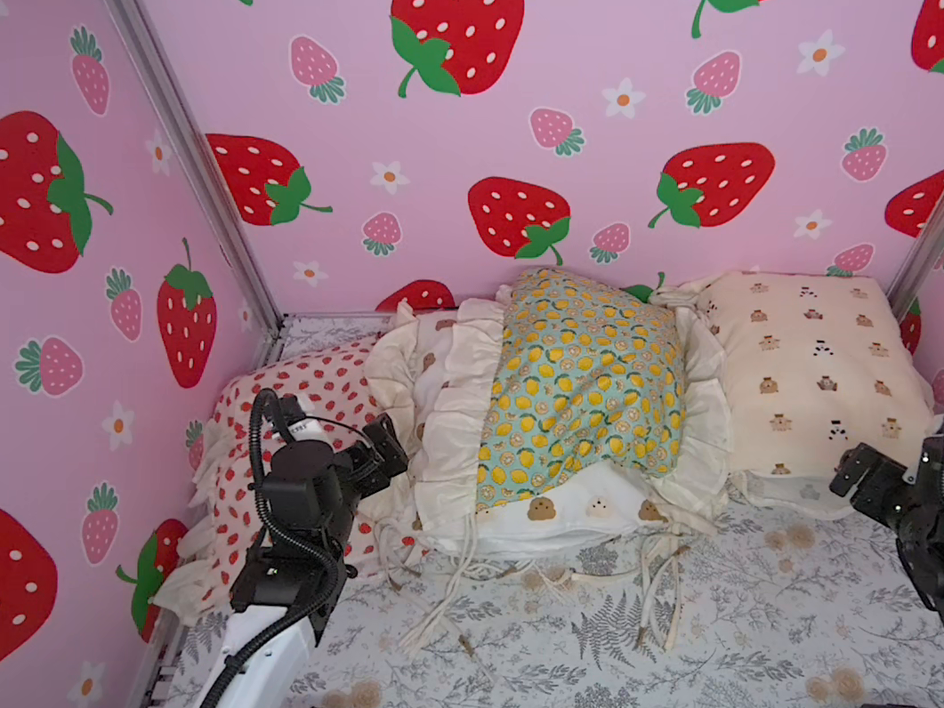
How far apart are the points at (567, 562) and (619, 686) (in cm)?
17.8
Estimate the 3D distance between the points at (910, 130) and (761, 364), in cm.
41.8
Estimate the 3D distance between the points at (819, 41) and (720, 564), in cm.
74.4
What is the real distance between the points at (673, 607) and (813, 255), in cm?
68.9
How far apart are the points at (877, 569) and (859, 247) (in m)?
0.579
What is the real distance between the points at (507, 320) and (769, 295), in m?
0.463
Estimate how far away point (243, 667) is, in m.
0.499
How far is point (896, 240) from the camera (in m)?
1.153
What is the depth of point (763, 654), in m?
0.848
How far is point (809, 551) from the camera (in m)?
0.945
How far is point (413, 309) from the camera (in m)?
1.157
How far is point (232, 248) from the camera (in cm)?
110.8
